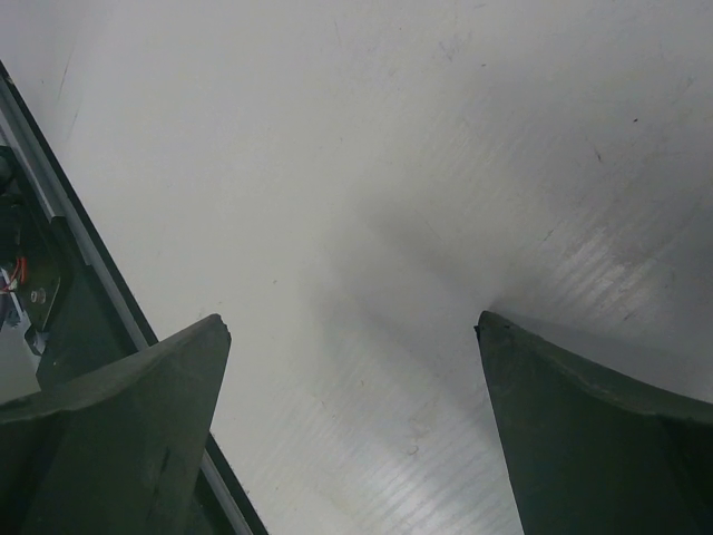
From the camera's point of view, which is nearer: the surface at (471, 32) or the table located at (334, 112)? The surface at (471, 32)
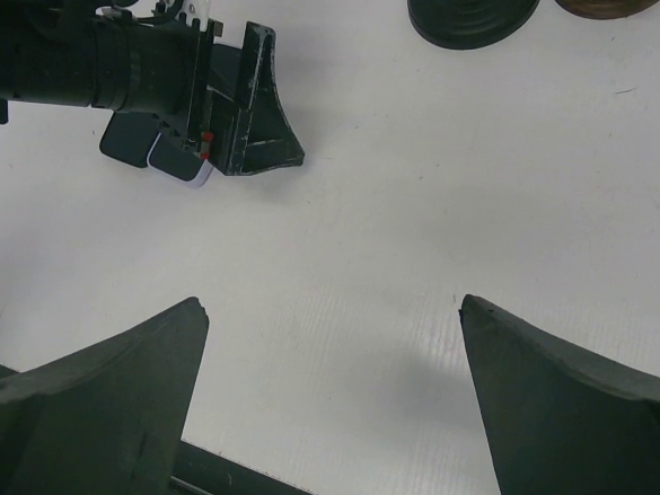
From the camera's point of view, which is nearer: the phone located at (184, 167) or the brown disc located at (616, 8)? The brown disc
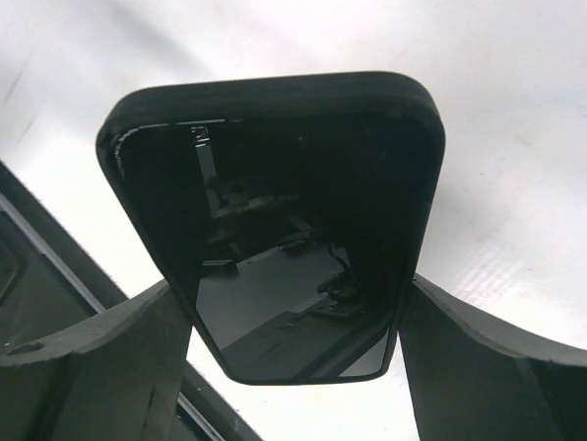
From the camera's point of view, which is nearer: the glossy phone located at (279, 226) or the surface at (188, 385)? The glossy phone located at (279, 226)
